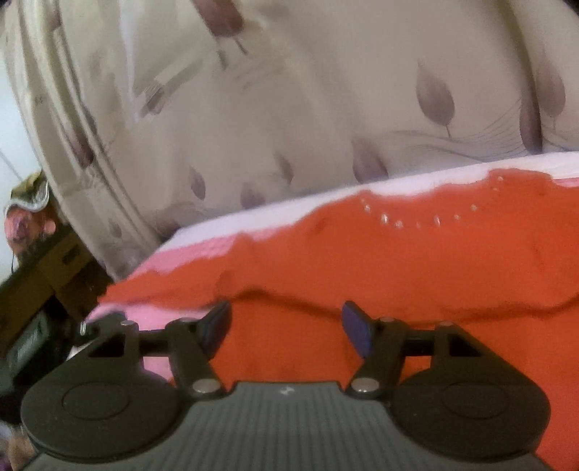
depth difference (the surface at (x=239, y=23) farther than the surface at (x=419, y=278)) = 0.13m.
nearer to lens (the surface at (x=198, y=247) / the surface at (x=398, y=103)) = The surface at (x=398, y=103).
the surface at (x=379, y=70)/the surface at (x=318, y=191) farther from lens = The surface at (x=318, y=191).
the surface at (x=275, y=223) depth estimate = 0.38m.
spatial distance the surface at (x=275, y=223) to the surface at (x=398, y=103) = 0.25m.
